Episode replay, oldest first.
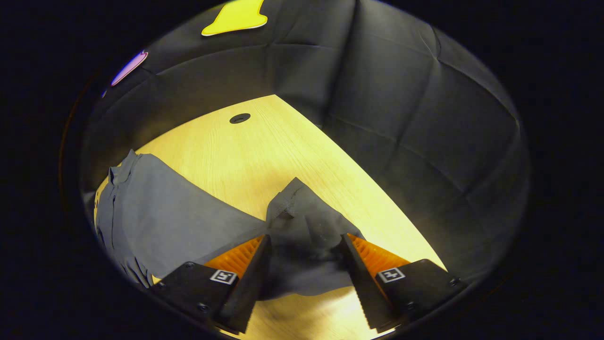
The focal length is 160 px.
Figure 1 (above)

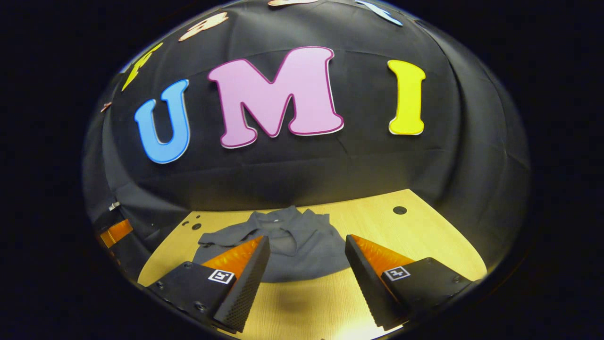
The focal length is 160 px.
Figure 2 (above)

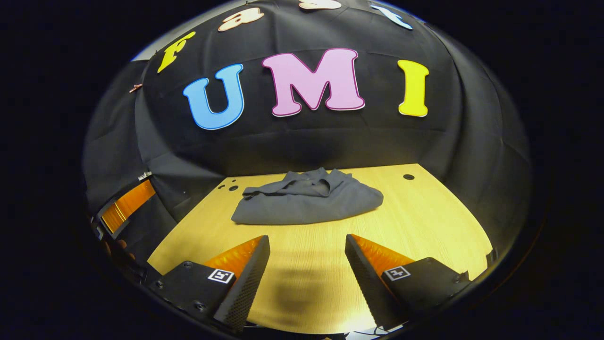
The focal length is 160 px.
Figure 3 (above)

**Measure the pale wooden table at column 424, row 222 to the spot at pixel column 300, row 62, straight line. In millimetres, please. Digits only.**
722

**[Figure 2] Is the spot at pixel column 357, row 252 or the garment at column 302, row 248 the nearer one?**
spot at pixel column 357, row 252

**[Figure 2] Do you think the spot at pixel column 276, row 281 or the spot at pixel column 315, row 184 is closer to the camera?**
spot at pixel column 276, row 281

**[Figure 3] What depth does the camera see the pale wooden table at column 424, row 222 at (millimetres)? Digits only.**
312

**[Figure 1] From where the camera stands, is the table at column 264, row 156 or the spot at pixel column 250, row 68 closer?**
table at column 264, row 156

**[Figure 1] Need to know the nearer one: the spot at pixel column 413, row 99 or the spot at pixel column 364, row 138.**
spot at pixel column 413, row 99

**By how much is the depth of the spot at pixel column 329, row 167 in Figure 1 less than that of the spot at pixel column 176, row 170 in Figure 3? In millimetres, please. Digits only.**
511

